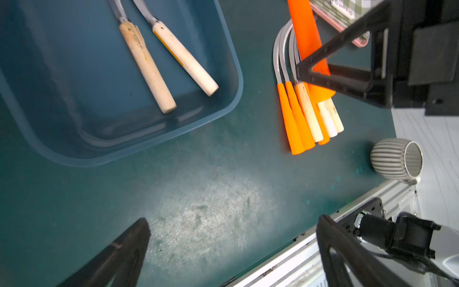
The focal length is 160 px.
If you swept your eyes up from the bottom edge of the picture, which of the orange-handled sickle seen at (297, 146) or the wood-handled sickle seen at (184, 57) would you come to first?
the orange-handled sickle

To nest the orange-handled sickle seen at (297, 146) onto the wood-handled sickle seen at (184, 57), which horizontal direction must the orange-handled sickle seen at (297, 146) move as the camera sees it: left or right?
left

With the photo rotated by two full turns, is the wood-handled sickle seen at (184, 57) to the right or left of the orange-handled sickle seen at (297, 146)?
left

